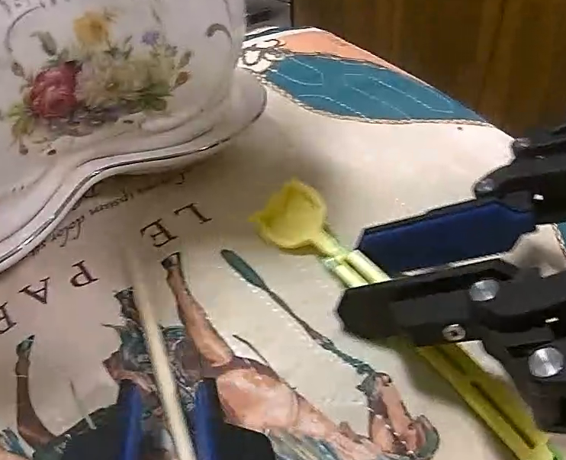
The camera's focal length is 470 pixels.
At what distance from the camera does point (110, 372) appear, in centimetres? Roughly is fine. 13 cm
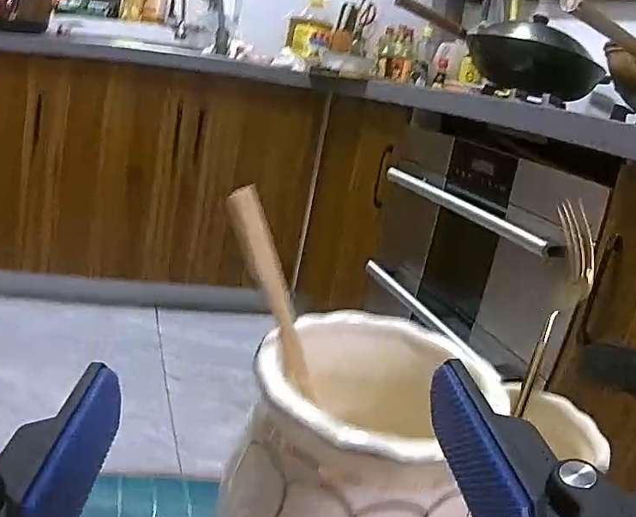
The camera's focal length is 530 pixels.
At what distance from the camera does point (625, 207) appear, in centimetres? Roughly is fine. 59 cm
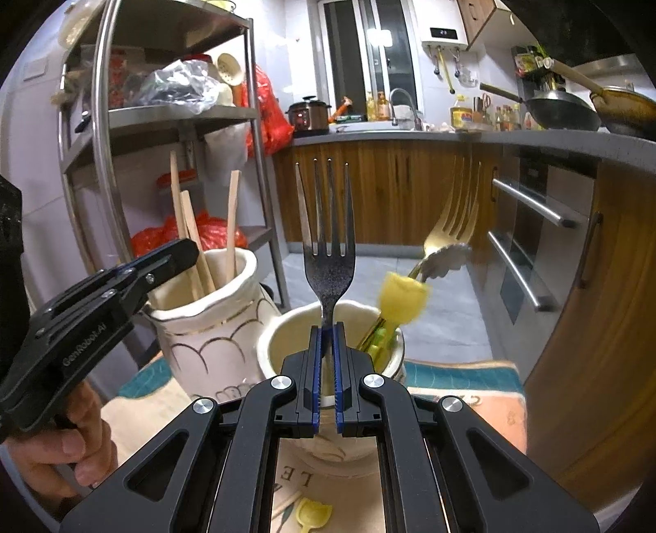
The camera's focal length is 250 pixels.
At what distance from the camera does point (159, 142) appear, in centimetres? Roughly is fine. 69 cm
